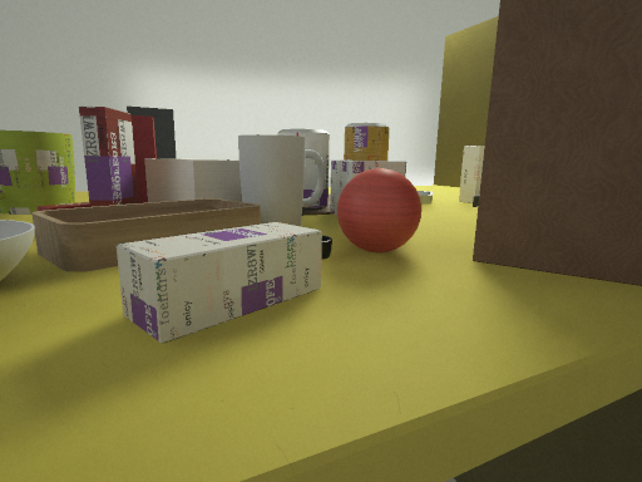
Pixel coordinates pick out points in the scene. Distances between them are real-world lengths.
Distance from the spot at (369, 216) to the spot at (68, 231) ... 196 millimetres
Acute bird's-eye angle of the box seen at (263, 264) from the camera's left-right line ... 47°
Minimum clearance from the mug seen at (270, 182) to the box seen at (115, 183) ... 122 millimetres
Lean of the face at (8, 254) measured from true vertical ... 25°
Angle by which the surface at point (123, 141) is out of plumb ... 0°
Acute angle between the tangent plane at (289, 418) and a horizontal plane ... 0°
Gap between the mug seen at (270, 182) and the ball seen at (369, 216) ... 87 millimetres
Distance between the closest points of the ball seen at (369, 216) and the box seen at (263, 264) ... 67 millimetres
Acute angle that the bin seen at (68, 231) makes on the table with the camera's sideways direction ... 49°
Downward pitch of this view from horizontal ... 12°
